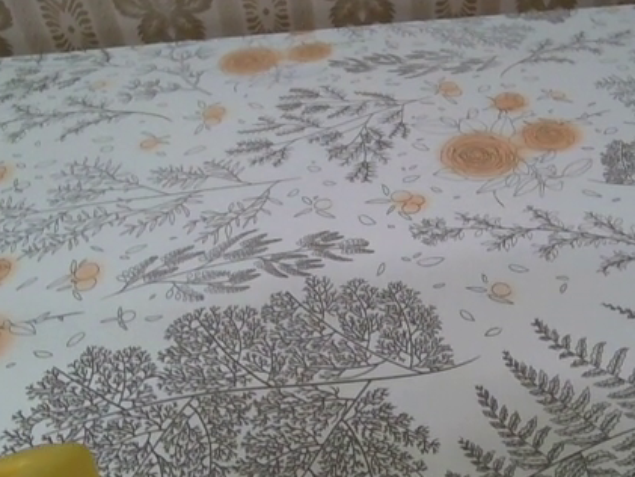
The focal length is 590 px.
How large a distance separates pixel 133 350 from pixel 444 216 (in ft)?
0.460

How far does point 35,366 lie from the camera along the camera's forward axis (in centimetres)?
23.0

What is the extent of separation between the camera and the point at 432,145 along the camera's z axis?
0.304 meters

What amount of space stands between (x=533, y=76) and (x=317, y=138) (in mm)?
140

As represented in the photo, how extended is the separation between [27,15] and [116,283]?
0.900 ft

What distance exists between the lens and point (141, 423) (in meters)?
0.205

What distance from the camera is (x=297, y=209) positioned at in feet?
0.913

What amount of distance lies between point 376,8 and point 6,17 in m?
0.259

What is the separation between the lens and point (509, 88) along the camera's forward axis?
1.110 feet

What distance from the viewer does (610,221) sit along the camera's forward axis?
24.8cm

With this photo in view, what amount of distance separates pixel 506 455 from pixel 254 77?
28.0 centimetres

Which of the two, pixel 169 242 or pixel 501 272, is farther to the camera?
pixel 169 242

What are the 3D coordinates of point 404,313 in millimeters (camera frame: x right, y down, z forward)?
(34, 29, 225)

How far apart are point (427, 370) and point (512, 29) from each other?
0.286 m

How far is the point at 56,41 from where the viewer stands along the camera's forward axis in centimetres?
44.5

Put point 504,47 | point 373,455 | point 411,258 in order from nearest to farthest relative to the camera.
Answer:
point 373,455
point 411,258
point 504,47

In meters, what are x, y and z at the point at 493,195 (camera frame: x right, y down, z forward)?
(0.083, -0.020, 0.269)

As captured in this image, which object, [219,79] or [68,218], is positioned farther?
[219,79]

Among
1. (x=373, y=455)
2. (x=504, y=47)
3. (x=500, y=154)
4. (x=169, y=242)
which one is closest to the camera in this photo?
(x=373, y=455)

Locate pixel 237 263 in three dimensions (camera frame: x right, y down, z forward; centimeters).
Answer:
(-3.3, 1.1, 25.6)

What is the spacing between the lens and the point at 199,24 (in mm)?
438

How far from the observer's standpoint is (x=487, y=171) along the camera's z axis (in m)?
0.283

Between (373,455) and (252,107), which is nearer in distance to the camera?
(373,455)
